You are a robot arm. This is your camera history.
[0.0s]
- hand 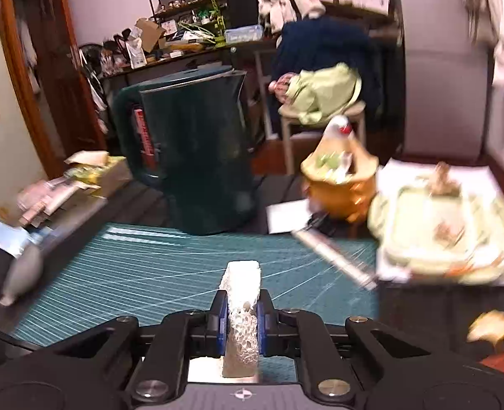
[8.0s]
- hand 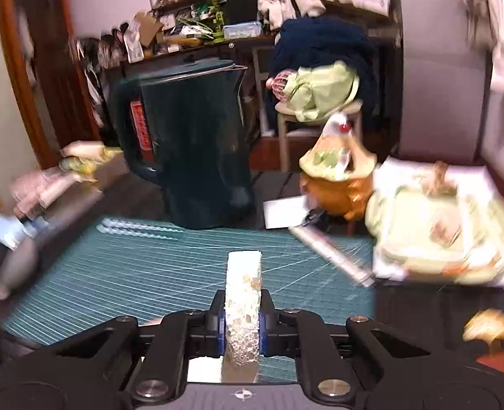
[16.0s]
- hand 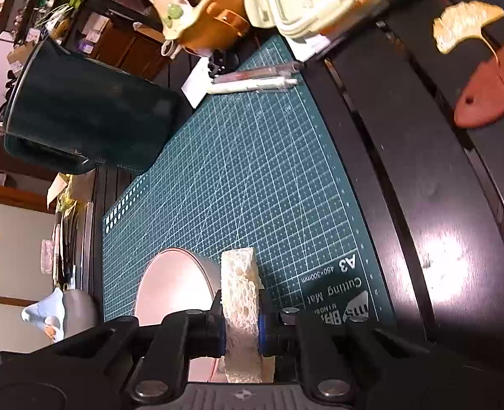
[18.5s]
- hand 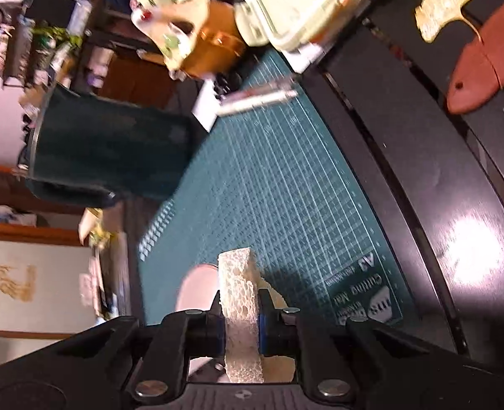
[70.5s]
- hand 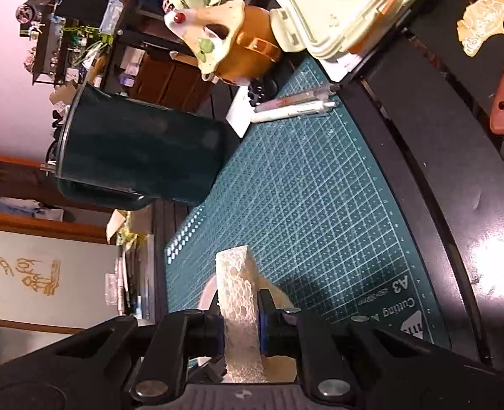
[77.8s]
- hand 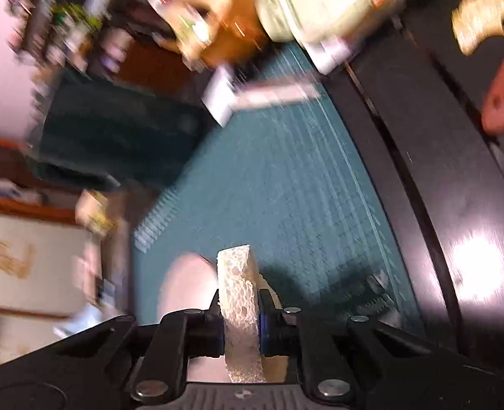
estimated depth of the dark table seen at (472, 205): 134 mm
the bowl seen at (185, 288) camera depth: 236 mm
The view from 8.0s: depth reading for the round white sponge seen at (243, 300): 111 mm
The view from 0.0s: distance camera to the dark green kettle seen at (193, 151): 408 mm
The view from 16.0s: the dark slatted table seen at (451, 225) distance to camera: 146 mm
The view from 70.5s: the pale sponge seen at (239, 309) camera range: 107 mm
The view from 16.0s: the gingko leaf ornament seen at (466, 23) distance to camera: 149 mm
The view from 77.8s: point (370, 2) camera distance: 181 mm
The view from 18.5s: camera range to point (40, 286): 1552 mm
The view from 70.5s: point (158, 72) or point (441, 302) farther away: point (158, 72)
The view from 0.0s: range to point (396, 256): 327 mm
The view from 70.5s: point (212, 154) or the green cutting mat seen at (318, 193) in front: the green cutting mat seen at (318, 193)
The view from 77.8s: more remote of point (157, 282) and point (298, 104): point (157, 282)
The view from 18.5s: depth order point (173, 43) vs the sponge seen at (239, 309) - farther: point (173, 43)
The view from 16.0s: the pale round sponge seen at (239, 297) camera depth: 109 mm
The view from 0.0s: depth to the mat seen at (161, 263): 415 mm
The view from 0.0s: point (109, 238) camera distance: 490 mm
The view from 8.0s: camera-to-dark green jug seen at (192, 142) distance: 404 mm
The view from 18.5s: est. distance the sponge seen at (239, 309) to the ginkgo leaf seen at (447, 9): 227 mm
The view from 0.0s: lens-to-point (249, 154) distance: 465 mm
